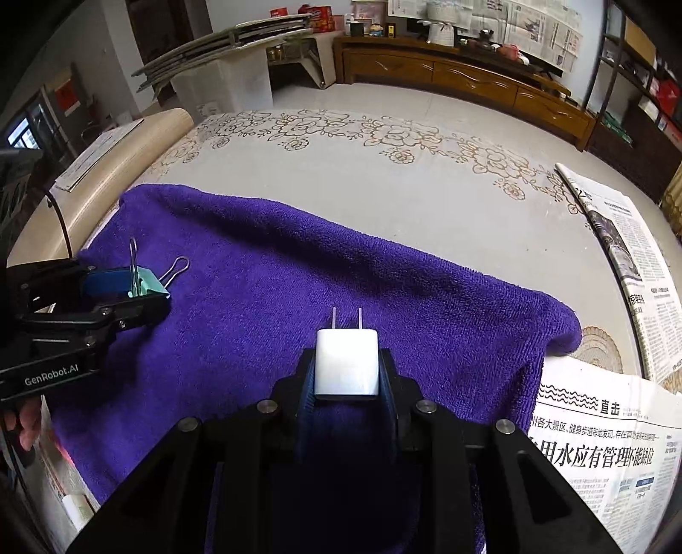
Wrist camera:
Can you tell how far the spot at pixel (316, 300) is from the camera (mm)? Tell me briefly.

144 millimetres, roughly.

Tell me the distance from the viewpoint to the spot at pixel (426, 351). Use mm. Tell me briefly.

Close to 120 millimetres.

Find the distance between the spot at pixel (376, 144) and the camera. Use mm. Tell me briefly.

The depth is 234 millimetres.

